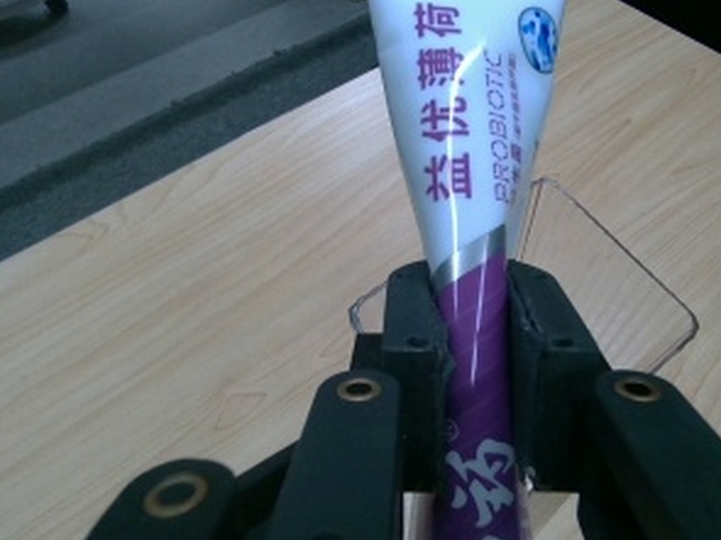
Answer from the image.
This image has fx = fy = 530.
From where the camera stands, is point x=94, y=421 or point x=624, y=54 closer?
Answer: Point x=94, y=421
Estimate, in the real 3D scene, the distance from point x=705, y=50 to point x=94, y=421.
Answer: 0.554 m
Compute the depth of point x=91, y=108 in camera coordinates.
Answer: 1.388 m
